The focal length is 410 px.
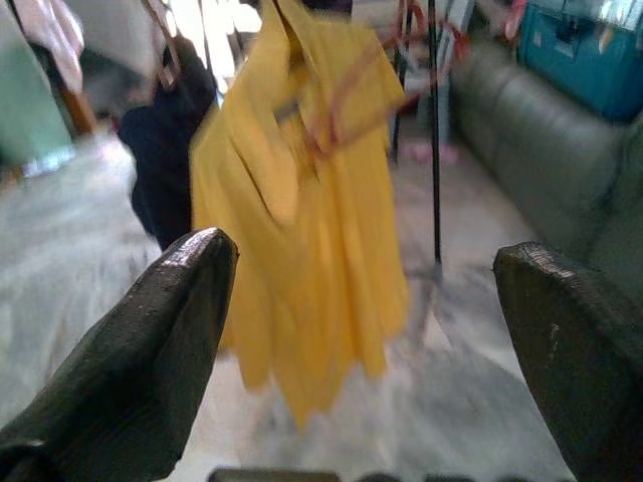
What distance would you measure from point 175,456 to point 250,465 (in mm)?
864

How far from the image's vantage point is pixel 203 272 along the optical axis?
76 mm

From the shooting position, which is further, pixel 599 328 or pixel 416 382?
pixel 416 382

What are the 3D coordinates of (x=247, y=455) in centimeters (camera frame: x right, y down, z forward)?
(-14.9, 44.4, 83.2)

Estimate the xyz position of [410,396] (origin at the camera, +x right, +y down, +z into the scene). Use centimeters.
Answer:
(19.7, 35.1, 90.2)

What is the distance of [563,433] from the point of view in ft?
0.246

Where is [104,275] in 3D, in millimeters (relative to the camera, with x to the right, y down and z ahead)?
(-689, 123, 1305)

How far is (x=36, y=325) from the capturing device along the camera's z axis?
115.1 cm

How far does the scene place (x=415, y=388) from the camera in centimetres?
91.5

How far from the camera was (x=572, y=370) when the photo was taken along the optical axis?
0.232ft

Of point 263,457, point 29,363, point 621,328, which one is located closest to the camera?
point 621,328

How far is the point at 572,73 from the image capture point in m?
0.967

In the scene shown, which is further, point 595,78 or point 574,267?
point 595,78

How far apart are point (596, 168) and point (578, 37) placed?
1.078 feet

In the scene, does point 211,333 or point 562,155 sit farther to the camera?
point 562,155

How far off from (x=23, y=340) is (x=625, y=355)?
1.375m

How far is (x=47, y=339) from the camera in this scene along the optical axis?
43.53 inches

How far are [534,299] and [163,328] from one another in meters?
0.069

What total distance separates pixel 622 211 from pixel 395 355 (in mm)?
575

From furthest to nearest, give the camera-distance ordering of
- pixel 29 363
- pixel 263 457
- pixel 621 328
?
pixel 29 363, pixel 263 457, pixel 621 328

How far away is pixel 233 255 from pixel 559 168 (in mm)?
1004

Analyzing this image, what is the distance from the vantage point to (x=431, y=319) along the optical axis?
1059 millimetres

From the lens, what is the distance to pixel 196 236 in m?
0.092
